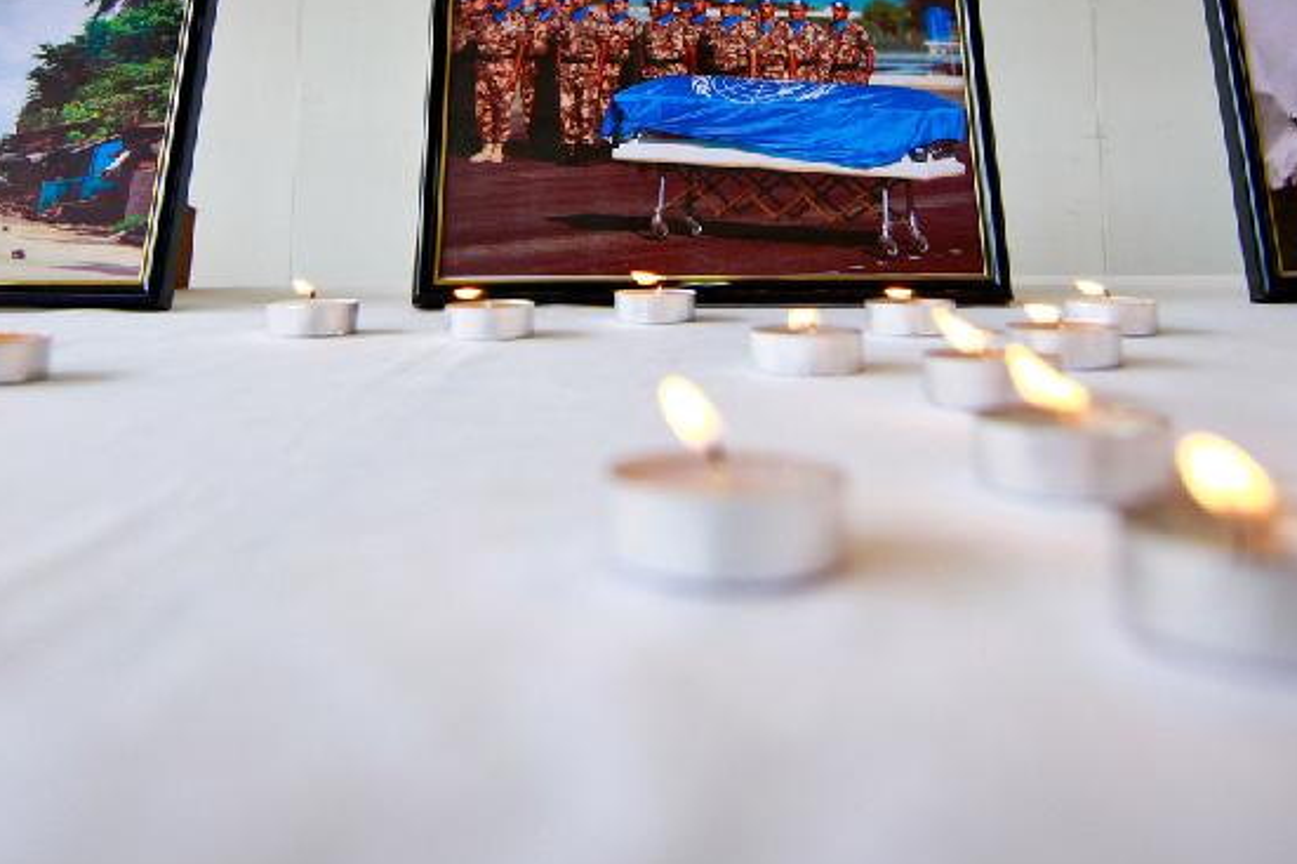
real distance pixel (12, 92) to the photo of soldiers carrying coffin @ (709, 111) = 0.310 m
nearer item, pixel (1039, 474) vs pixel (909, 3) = pixel (1039, 474)
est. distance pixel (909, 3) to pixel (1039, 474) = 0.416 m
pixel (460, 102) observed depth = 0.598 m
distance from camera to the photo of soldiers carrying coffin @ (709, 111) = 0.602 m
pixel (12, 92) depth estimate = 0.595 m
